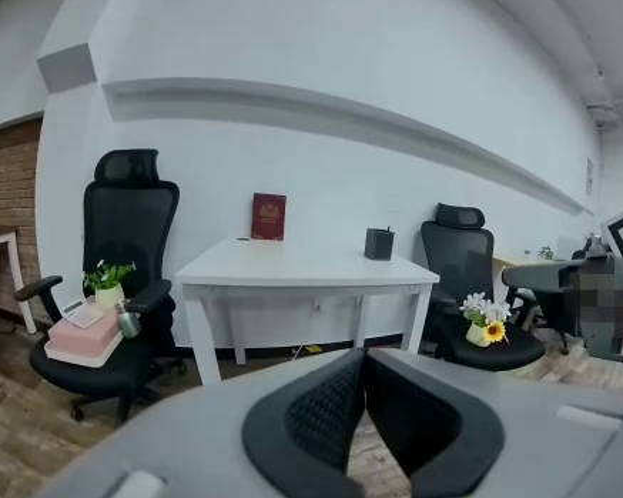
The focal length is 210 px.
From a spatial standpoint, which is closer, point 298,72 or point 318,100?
point 298,72

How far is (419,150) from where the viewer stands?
114.5 cm

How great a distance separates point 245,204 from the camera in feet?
3.58

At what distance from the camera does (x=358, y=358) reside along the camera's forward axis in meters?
0.10

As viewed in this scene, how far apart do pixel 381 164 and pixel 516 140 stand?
1200 mm

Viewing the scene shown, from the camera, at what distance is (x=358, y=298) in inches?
50.86

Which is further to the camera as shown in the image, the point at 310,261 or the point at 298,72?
the point at 298,72

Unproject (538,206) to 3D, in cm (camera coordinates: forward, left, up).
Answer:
(142.5, -229.6, 45.6)

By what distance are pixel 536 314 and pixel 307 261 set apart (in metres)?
2.55

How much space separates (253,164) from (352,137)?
54.4cm

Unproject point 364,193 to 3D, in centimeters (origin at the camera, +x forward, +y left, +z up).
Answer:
(116.1, -28.9, 31.6)

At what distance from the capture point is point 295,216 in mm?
1139

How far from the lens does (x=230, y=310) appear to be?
1171 mm

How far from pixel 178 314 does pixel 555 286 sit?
1.47m

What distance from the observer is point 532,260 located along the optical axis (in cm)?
118.2

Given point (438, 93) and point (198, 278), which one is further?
point (438, 93)

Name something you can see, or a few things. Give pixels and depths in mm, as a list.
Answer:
- white table (308, 264): 717 mm
- red book (268, 216): 1063 mm

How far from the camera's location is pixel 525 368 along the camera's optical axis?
956 mm
